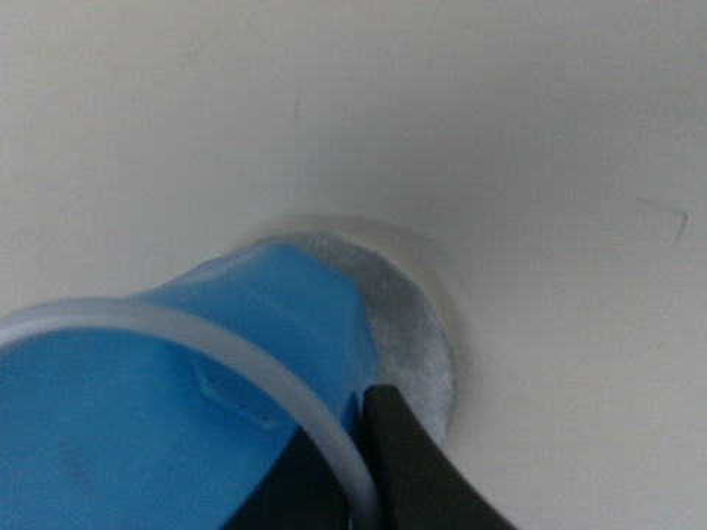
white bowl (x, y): no white bowl visible
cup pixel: (142, 427)
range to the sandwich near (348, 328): not found
